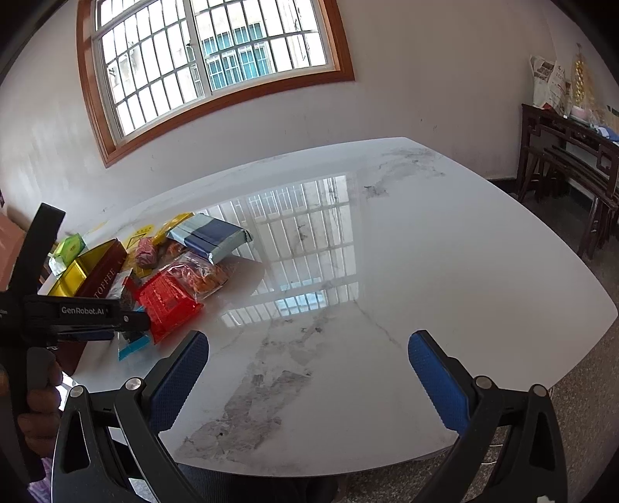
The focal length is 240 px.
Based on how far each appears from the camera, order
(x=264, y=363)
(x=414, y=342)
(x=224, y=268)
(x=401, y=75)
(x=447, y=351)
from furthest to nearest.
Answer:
(x=401, y=75) → (x=224, y=268) → (x=264, y=363) → (x=447, y=351) → (x=414, y=342)

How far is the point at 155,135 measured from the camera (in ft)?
3.200

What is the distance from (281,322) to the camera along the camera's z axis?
0.186 meters

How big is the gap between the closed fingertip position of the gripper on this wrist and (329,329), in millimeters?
48

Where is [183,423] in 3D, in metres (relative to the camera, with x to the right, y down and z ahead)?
(-0.090, 0.116, 0.124)

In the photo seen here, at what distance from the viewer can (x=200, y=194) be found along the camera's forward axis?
517mm

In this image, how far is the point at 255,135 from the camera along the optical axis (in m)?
1.088

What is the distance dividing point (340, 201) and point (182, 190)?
519mm

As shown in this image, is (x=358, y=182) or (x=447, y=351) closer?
(x=447, y=351)

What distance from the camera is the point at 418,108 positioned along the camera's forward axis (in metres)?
1.053

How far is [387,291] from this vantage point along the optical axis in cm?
18.9

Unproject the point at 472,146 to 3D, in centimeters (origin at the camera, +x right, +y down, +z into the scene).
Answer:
(111.5, -79.1, 119.3)

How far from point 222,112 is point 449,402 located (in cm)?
132.7

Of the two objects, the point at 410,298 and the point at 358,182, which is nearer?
the point at 410,298

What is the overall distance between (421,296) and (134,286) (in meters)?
0.327

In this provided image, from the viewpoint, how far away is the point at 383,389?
0.421ft

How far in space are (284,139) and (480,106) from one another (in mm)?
1332

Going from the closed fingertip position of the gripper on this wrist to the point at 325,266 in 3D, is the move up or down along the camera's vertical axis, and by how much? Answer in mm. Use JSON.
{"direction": "up", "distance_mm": 33}

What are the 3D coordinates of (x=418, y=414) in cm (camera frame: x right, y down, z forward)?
(6.5, 9.0, 10.9)

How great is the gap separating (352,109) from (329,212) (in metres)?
1.071

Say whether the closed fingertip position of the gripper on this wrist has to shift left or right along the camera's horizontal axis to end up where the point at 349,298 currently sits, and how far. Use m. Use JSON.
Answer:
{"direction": "right", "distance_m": 0.033}

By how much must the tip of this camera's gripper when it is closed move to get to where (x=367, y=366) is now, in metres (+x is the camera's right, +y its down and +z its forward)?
(0.038, 0.032, 0.014)

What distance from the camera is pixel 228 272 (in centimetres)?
22.8

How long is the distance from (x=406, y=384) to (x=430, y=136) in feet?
4.900

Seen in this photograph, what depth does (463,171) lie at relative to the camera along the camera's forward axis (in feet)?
1.166

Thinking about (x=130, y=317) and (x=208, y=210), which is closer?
(x=130, y=317)

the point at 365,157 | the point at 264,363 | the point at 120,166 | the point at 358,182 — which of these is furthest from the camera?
the point at 120,166
